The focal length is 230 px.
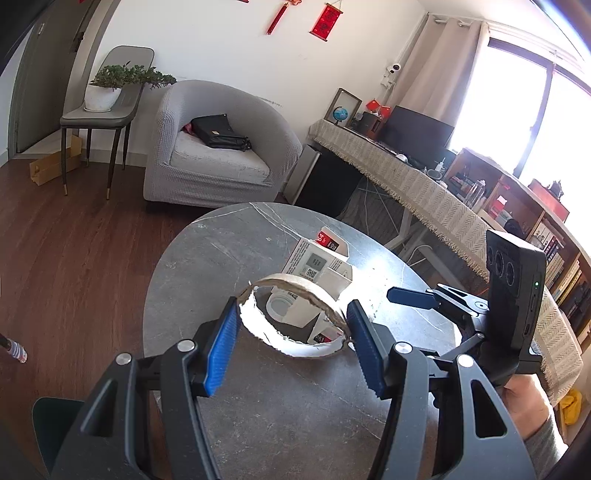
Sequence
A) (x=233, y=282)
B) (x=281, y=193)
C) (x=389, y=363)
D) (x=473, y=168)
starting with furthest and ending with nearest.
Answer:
(x=281, y=193), (x=473, y=168), (x=233, y=282), (x=389, y=363)

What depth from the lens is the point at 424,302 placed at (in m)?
0.207

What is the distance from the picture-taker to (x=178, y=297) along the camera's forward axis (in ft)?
0.565

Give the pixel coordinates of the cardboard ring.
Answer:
(296, 321)

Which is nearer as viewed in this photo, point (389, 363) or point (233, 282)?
point (389, 363)

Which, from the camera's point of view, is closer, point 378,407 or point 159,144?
point 378,407

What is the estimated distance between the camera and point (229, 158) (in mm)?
953

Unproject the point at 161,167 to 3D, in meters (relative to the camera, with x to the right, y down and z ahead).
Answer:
(-0.550, -0.322, 0.798)

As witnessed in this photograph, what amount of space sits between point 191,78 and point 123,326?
1.381m

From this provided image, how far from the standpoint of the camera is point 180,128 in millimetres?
1014

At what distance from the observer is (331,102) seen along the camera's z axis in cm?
148.5

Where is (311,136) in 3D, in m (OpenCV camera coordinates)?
(0.138, -0.832, 1.610)

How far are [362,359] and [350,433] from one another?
115 mm

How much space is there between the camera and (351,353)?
0.671ft

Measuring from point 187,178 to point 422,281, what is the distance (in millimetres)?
939

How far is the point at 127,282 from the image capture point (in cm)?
65.1

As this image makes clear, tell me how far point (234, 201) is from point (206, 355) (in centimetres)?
107.1

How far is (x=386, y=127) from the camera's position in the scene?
5.034 feet
